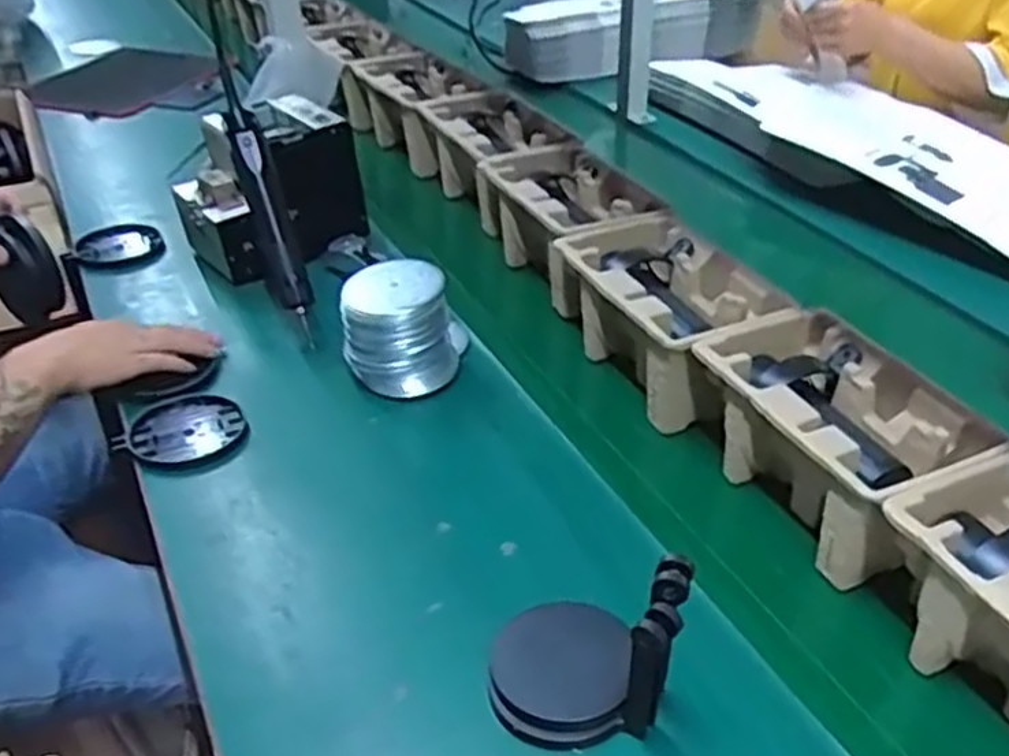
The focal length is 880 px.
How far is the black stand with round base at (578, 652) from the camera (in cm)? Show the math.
Edges: (490, 650), (672, 649)
Physical size ≈ 11.4 cm
Size in the image = sqrt((672 - 490)^2 + (650 - 649)^2) = 182 px
Distance from the camera = focal length * physical size / size in the image = 880 * 11.4 / 182 = 55.1 cm
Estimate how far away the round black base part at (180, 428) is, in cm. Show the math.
Edges: (127, 447), (245, 418)
Physical size ≈ 10.9 cm
Size in the image = sqrt((245 - 127)^2 + (447 - 418)^2) = 122 px
Distance from the camera = focal length * physical size / size in the image = 880 * 10.9 / 122 = 78.6 cm
